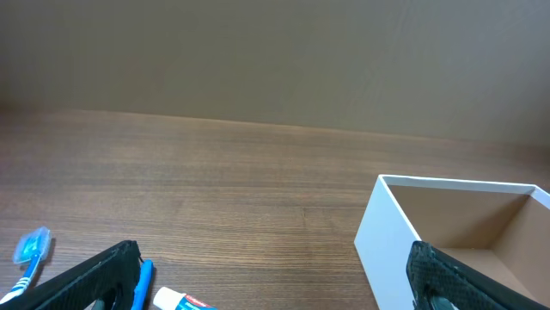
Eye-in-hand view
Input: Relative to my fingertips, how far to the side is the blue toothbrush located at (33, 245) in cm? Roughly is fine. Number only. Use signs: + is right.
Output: -24
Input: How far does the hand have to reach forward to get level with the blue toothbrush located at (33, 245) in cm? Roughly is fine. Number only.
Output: 13
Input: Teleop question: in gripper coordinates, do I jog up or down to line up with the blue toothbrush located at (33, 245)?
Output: down
